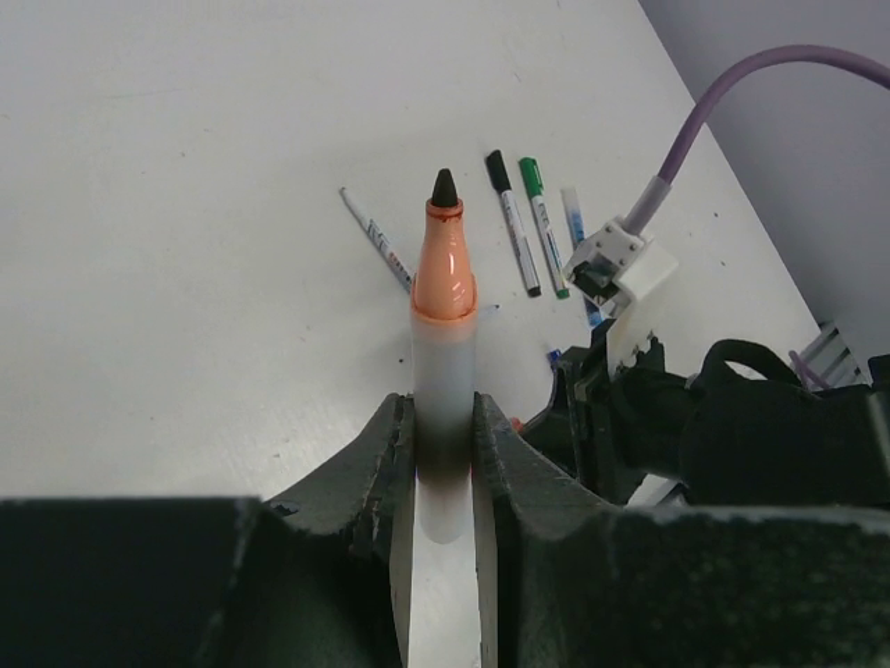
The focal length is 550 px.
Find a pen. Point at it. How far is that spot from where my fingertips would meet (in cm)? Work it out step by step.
Where the fingertips would meet: pixel (445, 405), depth ≈ 14.9 cm
Pen: pixel (498, 177), depth ≈ 49.1 cm
Forward = object depth − fingertip depth = 49.1 − 14.9 = 34.2 cm
Right of the fingertips ≈ 4.8 cm
Down from the fingertips ≈ -16.4 cm
Distance = √(forward² + right² + down²) = √(34.2² + 4.8² + (-16.4)²) = 38.2 cm
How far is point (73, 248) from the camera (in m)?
0.322
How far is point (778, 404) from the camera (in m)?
0.194
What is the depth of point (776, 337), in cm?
64.1
